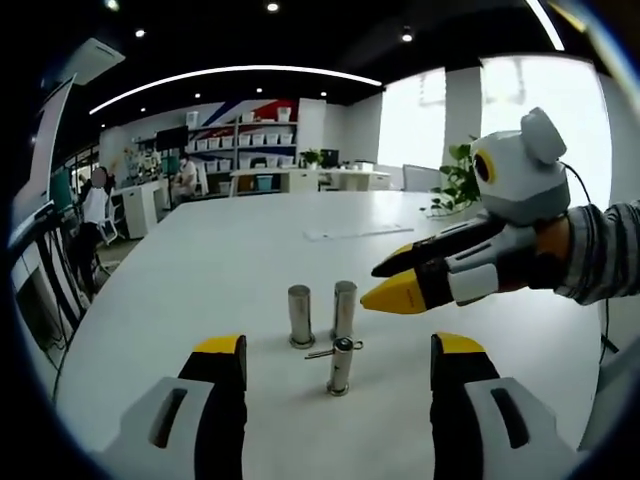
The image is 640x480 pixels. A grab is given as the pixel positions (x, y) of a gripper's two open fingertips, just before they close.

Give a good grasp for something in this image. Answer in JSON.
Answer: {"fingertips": [[277, 318], [322, 313]]}

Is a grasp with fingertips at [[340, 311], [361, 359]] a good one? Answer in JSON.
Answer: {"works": false, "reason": "finger_hits_object"}

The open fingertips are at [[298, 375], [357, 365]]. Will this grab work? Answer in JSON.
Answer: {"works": true}

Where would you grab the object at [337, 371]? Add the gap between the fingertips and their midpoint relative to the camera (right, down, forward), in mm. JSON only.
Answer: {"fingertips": [[284, 365], [372, 367]], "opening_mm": 65, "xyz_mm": [-4, 89, 136]}

